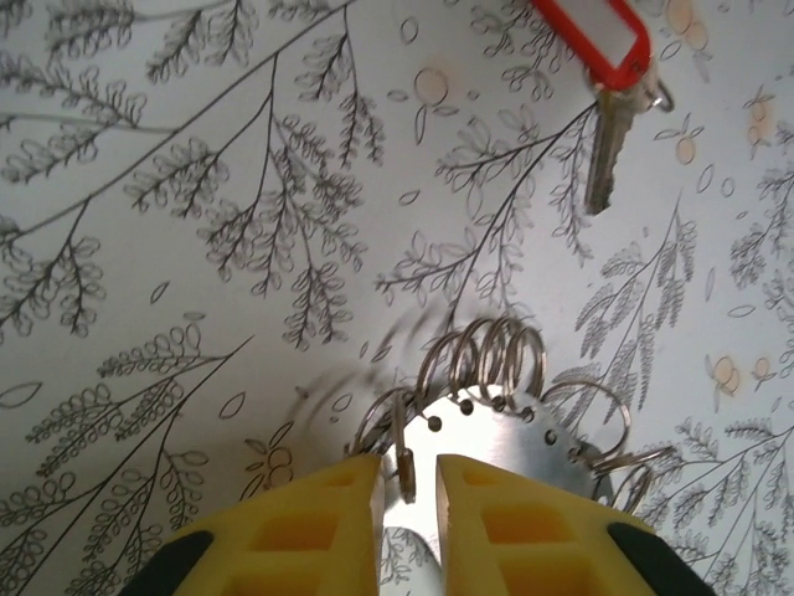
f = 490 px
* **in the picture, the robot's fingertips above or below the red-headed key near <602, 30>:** below
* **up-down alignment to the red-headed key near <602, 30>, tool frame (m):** up: 0.081
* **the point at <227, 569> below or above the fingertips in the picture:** below
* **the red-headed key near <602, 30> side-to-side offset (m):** right: 0.055
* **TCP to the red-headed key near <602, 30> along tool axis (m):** 0.086
